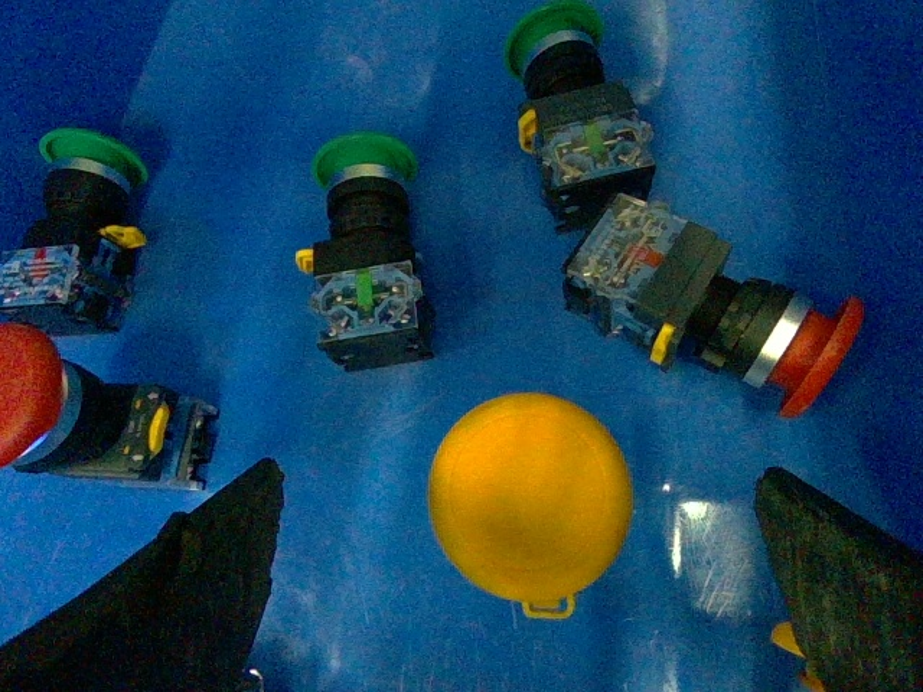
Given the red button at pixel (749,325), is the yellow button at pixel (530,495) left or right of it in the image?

Left

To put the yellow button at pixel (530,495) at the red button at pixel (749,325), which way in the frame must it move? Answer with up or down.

Up

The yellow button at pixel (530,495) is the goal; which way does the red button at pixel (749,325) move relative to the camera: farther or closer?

Closer

